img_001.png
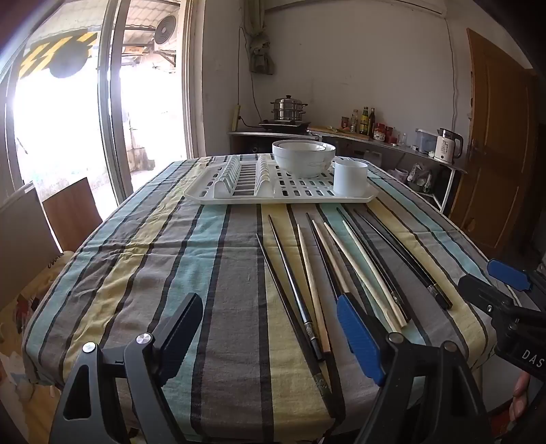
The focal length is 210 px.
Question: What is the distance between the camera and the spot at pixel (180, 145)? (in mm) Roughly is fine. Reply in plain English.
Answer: The depth is 1422 millimetres.

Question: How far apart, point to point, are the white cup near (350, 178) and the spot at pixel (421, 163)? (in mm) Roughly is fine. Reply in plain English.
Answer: Somewhere around 1417 millimetres.

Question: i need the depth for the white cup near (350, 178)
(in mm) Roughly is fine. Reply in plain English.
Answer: The white cup near (350, 178) sits about 364 millimetres away.

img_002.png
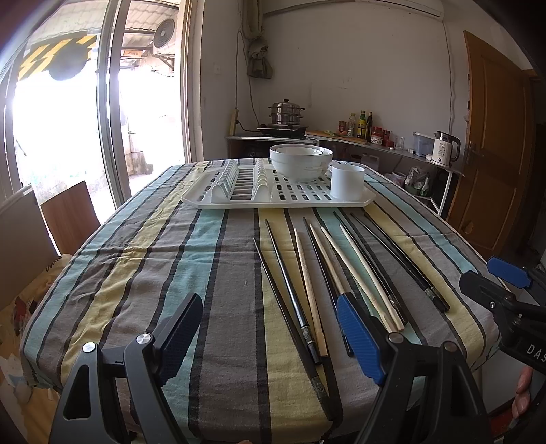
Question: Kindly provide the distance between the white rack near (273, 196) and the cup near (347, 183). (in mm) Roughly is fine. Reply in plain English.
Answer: approx 146 millimetres

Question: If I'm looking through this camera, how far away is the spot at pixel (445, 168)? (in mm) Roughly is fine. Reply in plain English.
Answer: Maybe 978 millimetres.

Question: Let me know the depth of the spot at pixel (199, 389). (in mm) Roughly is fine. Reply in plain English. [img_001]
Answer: That's 120 millimetres.

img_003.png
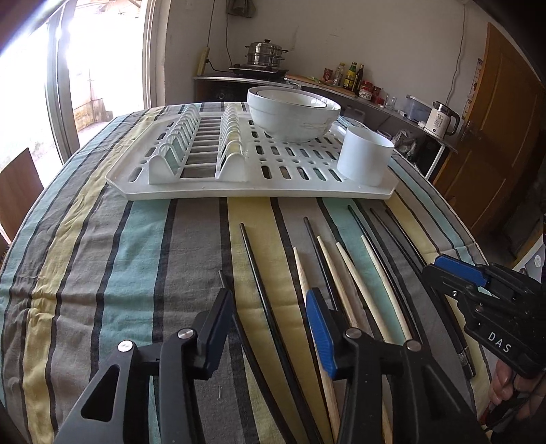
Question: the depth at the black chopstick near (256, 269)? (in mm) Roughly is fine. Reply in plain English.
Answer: The black chopstick near (256, 269) sits about 157 millimetres away.

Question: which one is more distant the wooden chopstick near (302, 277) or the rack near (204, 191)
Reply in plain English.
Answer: The rack is farther.

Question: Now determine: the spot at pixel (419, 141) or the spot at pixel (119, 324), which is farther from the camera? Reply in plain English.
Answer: It's the spot at pixel (419, 141).

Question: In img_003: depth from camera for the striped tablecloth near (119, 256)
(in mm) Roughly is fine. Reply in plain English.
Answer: 143 millimetres or so.

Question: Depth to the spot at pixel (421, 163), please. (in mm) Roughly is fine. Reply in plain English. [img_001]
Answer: The spot at pixel (421, 163) sits about 1233 millimetres away.

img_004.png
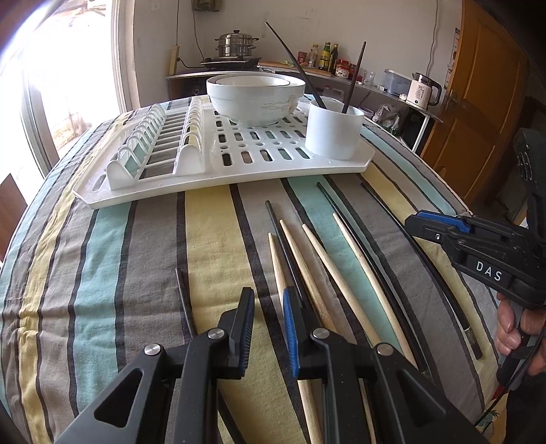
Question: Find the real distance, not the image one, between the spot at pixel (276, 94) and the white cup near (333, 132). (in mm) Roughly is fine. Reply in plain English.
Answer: They're about 96 millimetres apart.

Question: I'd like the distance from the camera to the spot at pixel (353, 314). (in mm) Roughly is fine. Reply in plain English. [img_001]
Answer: That's 88 millimetres.

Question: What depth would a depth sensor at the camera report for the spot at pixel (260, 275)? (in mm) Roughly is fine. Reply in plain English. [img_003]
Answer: It's 156 millimetres away.

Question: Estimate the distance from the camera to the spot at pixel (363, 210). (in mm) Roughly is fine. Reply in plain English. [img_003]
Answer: It's roughly 232 millimetres from the lens.

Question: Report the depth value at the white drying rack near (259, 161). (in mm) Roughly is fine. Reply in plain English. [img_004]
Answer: Somewhere near 219 millimetres.

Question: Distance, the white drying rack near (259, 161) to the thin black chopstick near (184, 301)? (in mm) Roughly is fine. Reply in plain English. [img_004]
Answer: About 164 millimetres apart.

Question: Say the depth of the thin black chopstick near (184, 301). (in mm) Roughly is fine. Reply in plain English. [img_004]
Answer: Roughly 122 millimetres from the viewpoint.

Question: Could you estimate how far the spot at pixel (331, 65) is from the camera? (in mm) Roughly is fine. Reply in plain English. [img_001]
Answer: Maybe 1302 millimetres.

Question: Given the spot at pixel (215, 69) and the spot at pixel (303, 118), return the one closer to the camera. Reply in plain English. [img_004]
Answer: Looks like the spot at pixel (303, 118).

